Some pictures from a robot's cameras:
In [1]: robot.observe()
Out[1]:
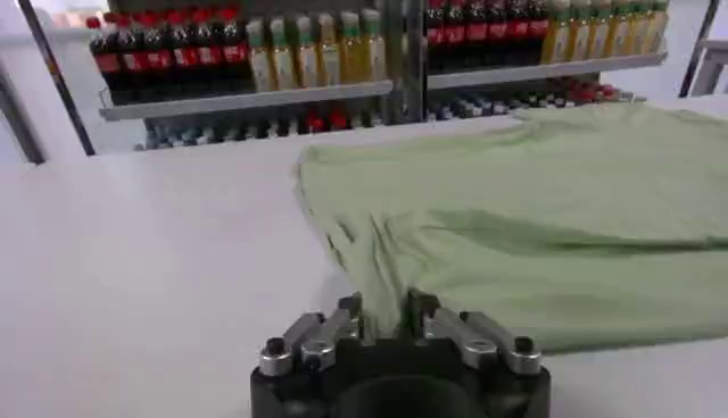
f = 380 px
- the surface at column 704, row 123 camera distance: 48.7cm
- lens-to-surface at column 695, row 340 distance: 20.5cm
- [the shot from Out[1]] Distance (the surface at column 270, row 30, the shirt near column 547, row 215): 106.9cm
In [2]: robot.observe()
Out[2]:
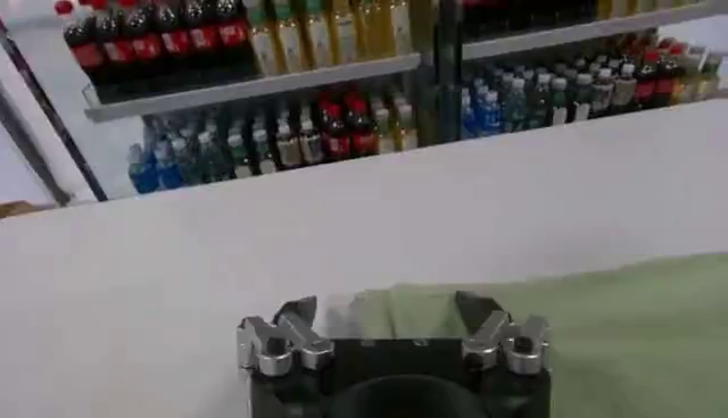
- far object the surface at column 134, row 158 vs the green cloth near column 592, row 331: The surface at column 134, row 158
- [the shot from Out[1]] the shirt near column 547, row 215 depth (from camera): 31.3cm
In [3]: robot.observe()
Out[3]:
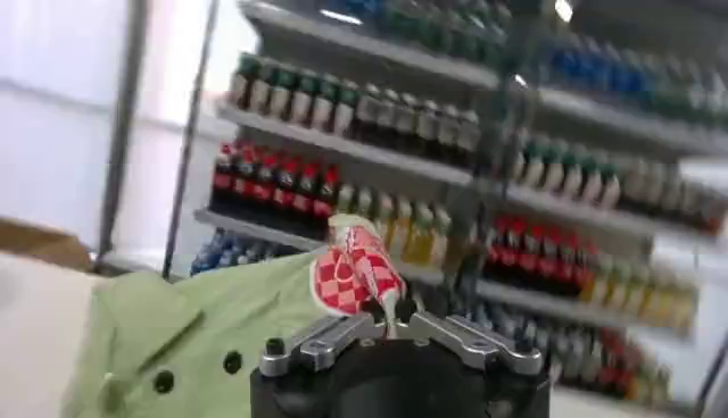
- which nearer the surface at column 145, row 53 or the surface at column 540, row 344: The surface at column 540, row 344
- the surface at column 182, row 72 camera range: 180.5cm
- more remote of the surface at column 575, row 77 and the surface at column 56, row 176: The surface at column 56, row 176
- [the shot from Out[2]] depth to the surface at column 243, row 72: 99.7cm
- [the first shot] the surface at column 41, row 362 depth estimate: 21.4cm
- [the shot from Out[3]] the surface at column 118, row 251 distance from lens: 193.4cm
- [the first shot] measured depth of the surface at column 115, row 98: 111.9cm
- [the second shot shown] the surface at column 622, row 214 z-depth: 28.1cm
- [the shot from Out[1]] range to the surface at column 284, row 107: 138.1cm
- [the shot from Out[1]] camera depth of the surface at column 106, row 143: 158.6cm
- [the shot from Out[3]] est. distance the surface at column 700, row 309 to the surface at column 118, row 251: 314.7cm
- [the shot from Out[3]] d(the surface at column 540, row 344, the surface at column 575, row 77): 96.6cm
